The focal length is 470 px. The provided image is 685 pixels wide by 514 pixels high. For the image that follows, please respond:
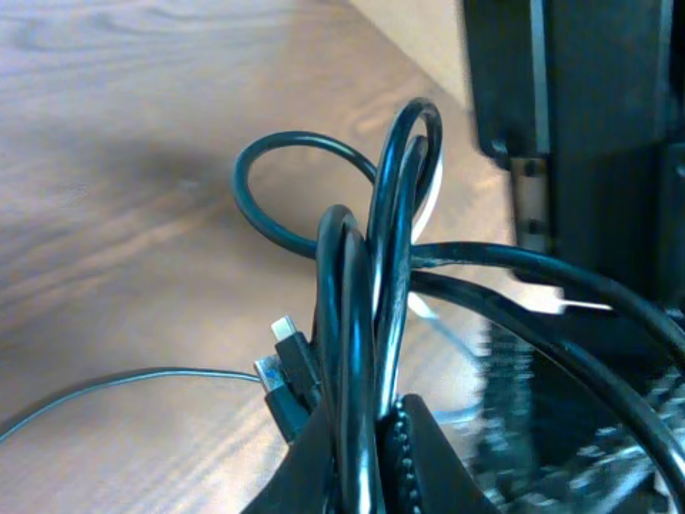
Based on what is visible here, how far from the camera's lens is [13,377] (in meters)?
0.33

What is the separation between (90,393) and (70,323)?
5.6cm

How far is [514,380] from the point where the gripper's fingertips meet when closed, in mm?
64

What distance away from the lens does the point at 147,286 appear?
400 millimetres

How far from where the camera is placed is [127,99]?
499 mm

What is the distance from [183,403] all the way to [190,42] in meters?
0.45

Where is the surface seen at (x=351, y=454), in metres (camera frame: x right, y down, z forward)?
(0.002, 0.032, 0.074)

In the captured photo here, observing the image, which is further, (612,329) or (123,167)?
(123,167)

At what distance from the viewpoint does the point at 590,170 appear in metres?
0.13

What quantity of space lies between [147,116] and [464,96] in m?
0.54

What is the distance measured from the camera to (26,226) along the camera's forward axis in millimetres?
385

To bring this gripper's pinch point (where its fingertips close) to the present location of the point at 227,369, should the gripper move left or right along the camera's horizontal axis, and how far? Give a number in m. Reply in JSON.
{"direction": "left", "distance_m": 0.100}

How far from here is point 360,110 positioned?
0.68m

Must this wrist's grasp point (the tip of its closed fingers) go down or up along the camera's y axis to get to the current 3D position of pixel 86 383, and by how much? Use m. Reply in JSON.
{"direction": "down", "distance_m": 0.057}

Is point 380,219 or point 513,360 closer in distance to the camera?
point 380,219

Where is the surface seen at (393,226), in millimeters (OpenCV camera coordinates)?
(12, -7, 104)

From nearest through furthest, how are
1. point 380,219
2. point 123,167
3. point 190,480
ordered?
point 380,219, point 190,480, point 123,167

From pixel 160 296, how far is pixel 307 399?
11.14 inches

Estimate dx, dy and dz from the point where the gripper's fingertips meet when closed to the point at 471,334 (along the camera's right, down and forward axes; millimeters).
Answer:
(143, 56, 430)

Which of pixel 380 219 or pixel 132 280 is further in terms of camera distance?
pixel 132 280

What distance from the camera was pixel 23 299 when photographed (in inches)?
13.97

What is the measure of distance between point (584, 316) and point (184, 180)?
416 millimetres

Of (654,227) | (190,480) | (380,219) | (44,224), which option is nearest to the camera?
(380,219)

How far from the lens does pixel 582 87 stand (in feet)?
0.39

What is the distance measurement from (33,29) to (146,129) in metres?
0.15

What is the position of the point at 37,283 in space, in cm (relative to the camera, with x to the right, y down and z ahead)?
(-23.0, 2.0, 36.5)

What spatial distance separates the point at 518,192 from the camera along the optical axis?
0.14 meters
